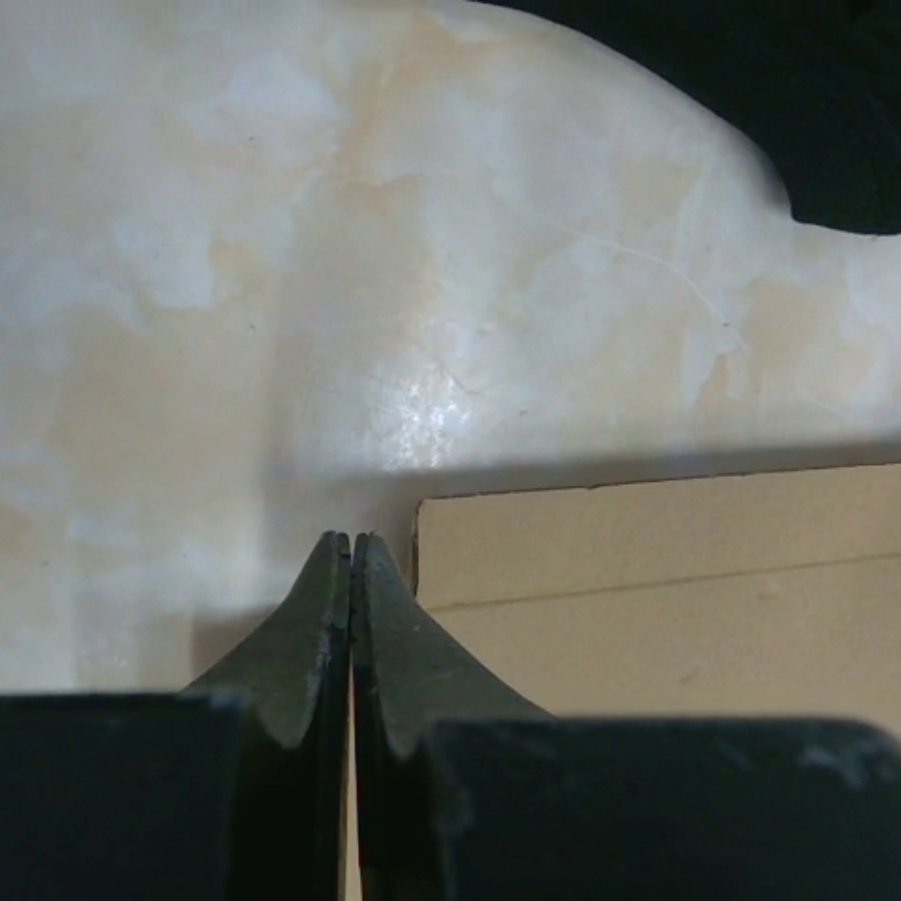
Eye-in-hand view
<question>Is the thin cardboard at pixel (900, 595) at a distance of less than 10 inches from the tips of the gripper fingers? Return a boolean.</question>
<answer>true</answer>
